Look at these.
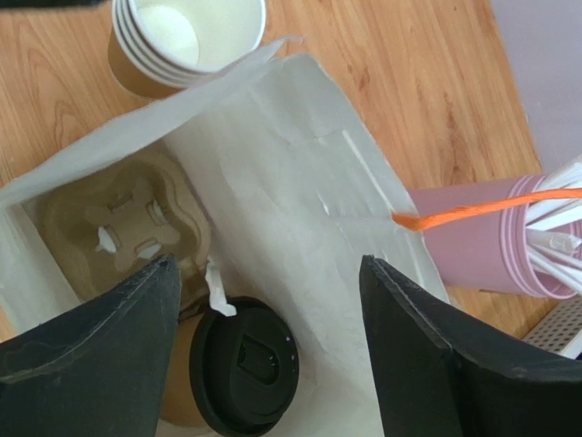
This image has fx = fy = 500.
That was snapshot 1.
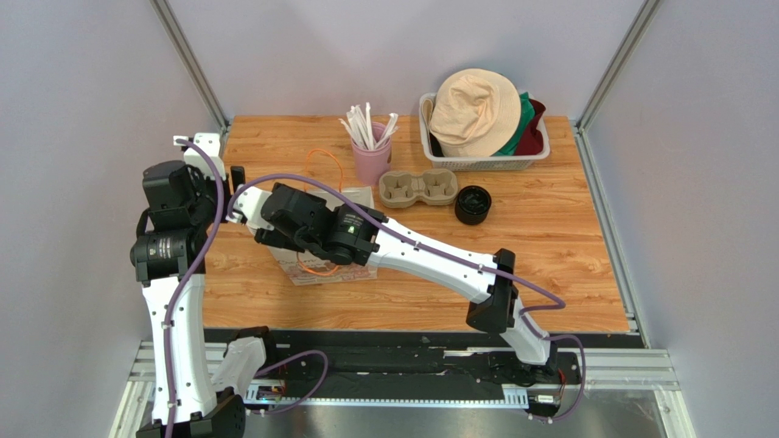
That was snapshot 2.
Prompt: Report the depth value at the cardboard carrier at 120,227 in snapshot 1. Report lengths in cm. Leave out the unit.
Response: 37.9

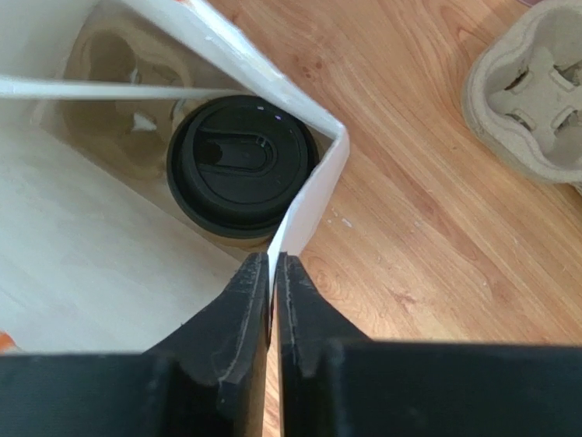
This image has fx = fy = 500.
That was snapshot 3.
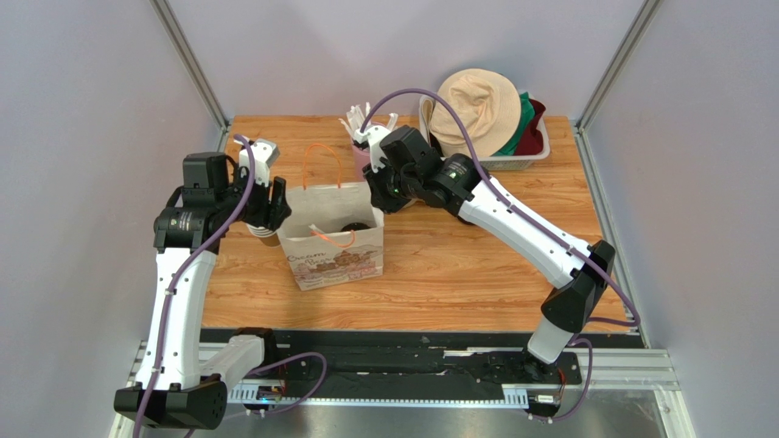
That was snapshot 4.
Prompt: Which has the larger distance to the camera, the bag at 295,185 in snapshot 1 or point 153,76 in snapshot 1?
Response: point 153,76 in snapshot 1

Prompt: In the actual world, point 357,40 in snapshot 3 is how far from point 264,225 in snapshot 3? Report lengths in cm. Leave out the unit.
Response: 18.5

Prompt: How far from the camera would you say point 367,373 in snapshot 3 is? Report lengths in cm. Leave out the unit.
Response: 3.3

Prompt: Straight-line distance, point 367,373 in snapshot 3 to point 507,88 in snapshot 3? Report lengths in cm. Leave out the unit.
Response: 37.6

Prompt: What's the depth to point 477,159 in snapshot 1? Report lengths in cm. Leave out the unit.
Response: 61.6

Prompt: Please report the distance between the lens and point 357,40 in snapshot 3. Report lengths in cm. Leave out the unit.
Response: 39.2

